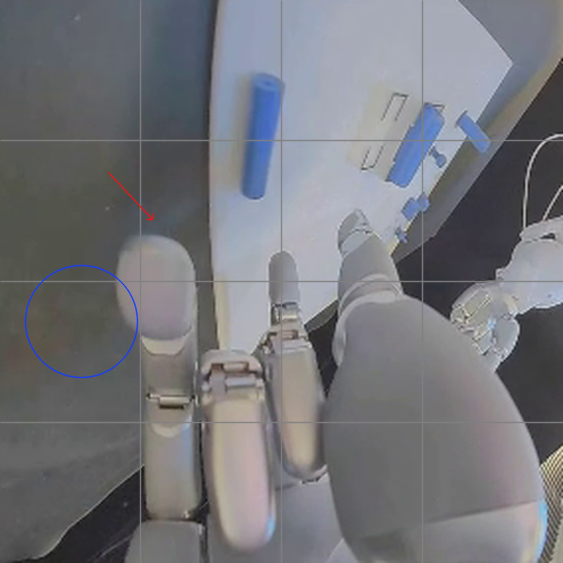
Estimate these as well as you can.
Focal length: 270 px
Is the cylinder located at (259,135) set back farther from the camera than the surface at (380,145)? No
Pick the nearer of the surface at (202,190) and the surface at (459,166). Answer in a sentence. The nearer one is the surface at (202,190).
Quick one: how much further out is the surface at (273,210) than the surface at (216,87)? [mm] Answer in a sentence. The surface at (273,210) is farther by 80 mm.
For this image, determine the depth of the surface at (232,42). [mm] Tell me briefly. Roughly 90 mm.
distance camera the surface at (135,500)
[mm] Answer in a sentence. The surface at (135,500) sits about 645 mm away.
